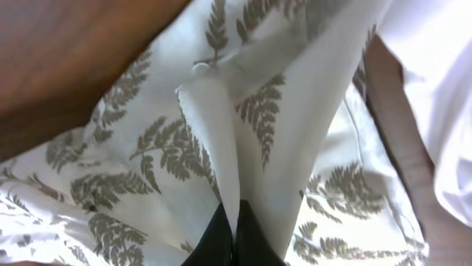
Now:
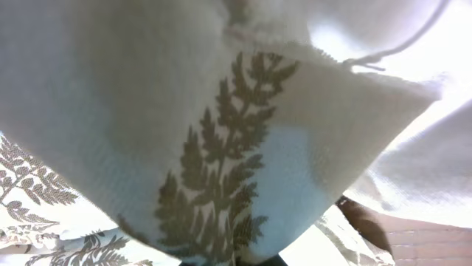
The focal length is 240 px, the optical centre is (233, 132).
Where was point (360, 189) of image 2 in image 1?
[456, 206]
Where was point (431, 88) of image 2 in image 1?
out of view
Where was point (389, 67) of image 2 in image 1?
out of view
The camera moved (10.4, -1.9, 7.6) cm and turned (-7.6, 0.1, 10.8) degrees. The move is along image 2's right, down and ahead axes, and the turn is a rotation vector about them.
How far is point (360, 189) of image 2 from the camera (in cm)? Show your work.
In image 1: (456, 206)
Lens distortion: small
With the camera's turn undone = (456, 206) rotated by (7.6, -0.1, -10.8) degrees = (458, 131)
Parallax in x = 458 - 360 = 98 px
Pixels from centre = 458 - 233 = 225 px
Depth = (focal length * move right - pixels from centre * move ahead) / parallax = (240 * 10.4 - 225 * 7.6) / 98 = (2496 - 1710) / 98 = 786 / 98 = 8.0 cm
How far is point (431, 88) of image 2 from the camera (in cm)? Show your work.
In image 1: out of view, so can't triangulate
Depth ~ 6.3 cm
